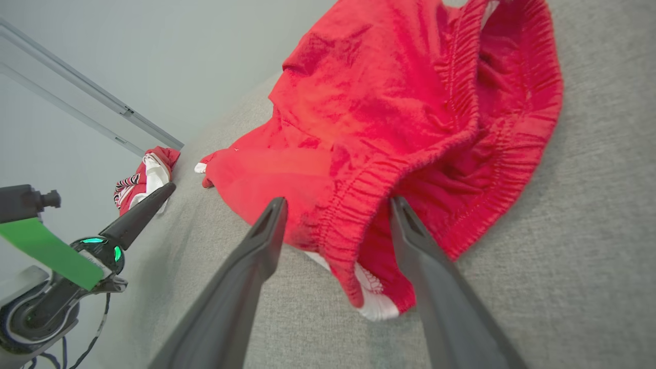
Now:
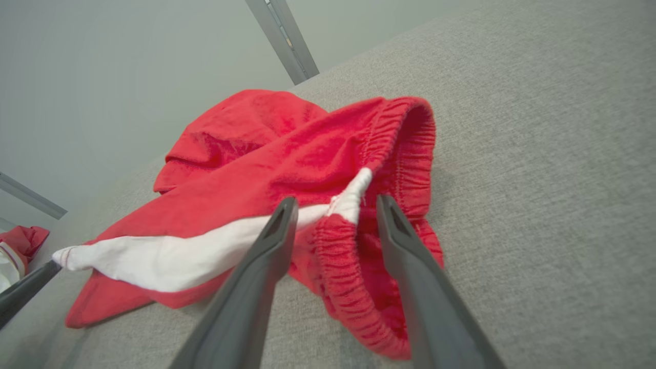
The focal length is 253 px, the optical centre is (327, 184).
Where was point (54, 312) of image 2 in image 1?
[201, 200]
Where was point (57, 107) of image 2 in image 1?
[171, 49]
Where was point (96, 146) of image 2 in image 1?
[203, 85]
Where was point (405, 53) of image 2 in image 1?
out of view
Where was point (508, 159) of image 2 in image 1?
out of view
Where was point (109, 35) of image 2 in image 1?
out of view
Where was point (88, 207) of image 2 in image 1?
[210, 129]
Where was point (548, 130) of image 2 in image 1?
out of view
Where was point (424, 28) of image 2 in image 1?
out of view
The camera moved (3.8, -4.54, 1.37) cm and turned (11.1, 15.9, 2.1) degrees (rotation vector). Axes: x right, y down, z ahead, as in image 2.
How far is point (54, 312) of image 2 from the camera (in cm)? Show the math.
In image 1: (201, 200)
Lens distortion: too large to triangulate
Estimated depth ≈ 23.7 cm
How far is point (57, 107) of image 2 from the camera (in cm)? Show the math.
In image 1: (171, 49)
Lens distortion: too large to triangulate
Estimated depth ≈ 63.4 cm
